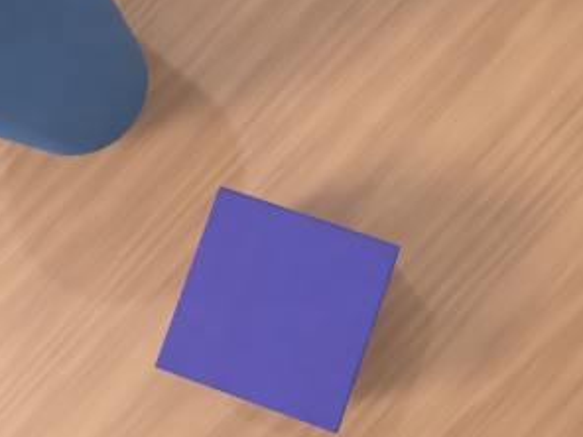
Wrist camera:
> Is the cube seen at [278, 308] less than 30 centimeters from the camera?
yes
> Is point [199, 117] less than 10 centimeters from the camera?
no
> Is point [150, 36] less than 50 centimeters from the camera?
yes
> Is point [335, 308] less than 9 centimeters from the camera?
no
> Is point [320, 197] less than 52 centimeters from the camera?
yes
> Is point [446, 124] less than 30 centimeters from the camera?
yes
